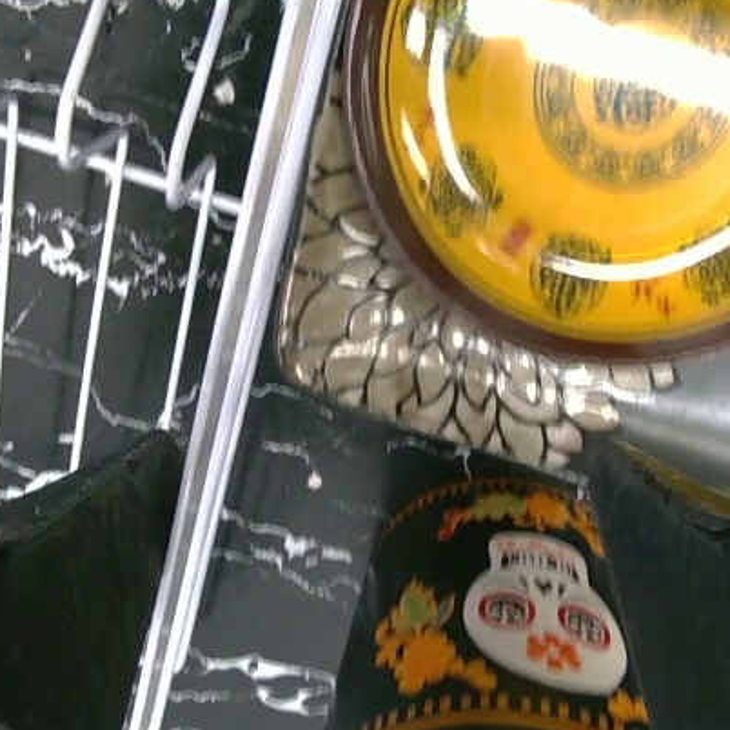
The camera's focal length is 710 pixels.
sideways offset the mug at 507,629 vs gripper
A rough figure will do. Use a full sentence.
The lateral offset of the mug at 507,629 from the gripper fingertips is 3 centimeters to the right.

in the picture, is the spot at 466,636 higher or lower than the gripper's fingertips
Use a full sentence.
In the picture, the spot at 466,636 appears lower than the gripper's fingertips.

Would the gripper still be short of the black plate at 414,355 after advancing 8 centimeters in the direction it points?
no

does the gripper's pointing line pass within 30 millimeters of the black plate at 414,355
no

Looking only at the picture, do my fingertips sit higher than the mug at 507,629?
Yes.

